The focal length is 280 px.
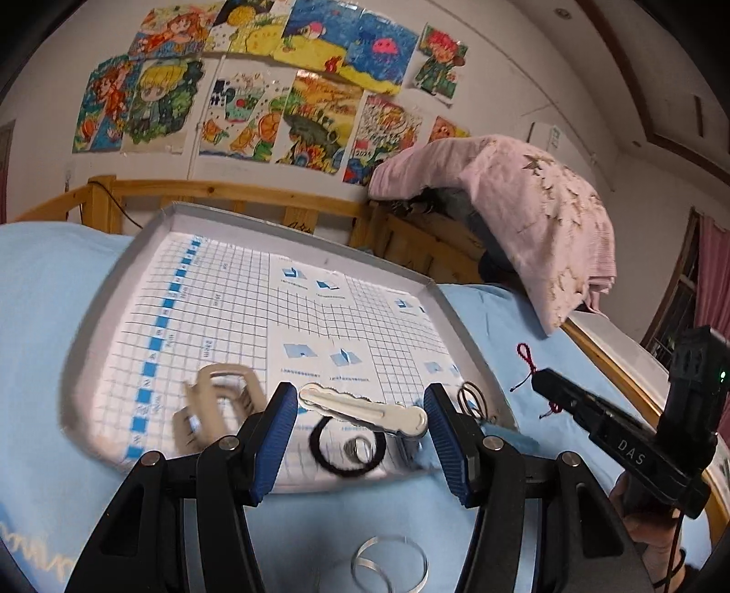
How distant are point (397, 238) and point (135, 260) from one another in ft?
2.944

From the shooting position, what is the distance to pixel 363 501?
0.509ft

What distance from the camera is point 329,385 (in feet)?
0.697

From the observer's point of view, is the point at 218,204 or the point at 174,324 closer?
the point at 174,324

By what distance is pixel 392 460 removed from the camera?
18.4cm

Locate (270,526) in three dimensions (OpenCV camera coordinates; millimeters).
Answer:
(-50, 115, 120)

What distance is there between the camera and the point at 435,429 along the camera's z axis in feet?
0.331

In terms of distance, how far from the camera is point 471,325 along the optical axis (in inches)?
14.81

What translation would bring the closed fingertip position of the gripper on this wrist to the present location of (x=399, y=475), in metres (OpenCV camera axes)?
(0.025, 0.065, 0.029)

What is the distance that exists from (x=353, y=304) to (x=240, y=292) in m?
0.122

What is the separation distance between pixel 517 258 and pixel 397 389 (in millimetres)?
379

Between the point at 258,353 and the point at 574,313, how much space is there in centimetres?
63.2

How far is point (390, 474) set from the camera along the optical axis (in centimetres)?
17.3

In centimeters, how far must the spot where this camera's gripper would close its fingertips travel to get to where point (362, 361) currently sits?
11.9

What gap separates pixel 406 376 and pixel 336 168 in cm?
92.0

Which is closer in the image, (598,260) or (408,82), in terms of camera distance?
(598,260)

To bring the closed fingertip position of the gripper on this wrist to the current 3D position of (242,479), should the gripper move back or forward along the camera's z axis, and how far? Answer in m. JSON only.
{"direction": "back", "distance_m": 0.065}

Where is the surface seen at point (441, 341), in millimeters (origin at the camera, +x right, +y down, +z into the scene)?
(100, 29, 344)

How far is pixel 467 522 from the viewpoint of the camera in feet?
0.518

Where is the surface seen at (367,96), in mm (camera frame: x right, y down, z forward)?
(23, -821, 804)

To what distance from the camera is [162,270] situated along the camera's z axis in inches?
7.90

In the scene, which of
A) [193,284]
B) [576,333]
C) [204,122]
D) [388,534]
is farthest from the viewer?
[204,122]

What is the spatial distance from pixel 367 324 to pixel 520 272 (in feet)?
1.113

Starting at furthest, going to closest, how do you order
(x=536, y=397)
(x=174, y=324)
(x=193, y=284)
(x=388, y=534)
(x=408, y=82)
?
(x=408, y=82) > (x=536, y=397) > (x=193, y=284) > (x=174, y=324) > (x=388, y=534)

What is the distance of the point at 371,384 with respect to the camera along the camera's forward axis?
23.3 cm

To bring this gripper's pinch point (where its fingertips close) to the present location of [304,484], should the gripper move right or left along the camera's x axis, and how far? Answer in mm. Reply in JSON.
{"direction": "left", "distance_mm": 34}
